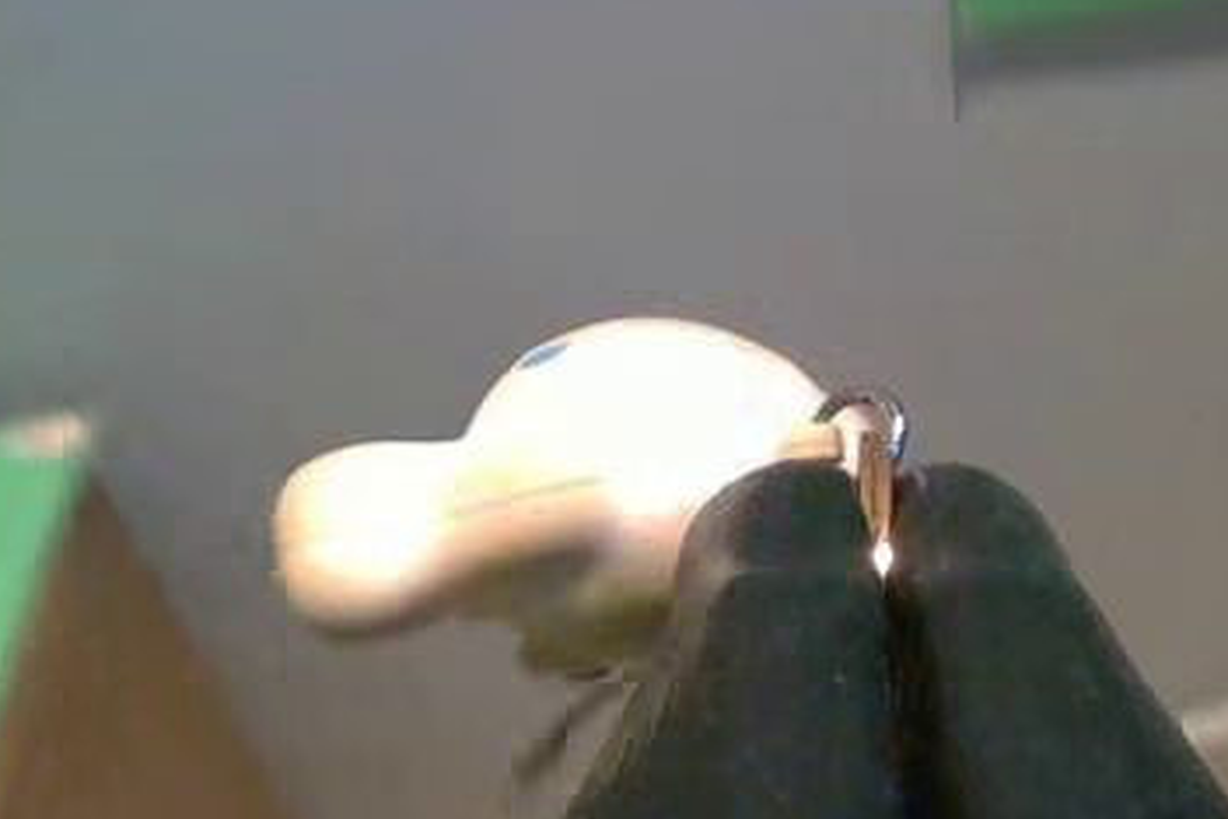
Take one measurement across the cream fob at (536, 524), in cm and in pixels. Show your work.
Physical span ~ 4.2 cm
Endpoints: (326, 630), (815, 385)
Span in the image = sqrt((815 - 326)**2 + (630 - 385)**2) = 547 px
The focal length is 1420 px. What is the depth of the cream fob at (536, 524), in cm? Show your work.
Depth = focal length * physical span / span in the image = 1420 * 4.2 / 547 = 10.9 cm
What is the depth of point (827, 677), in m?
0.068
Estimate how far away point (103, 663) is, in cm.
52.1
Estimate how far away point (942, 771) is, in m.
0.064
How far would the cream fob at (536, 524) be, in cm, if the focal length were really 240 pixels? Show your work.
Depth = focal length * physical span / span in the image = 240 * 4.2 / 547 = 1.8 cm
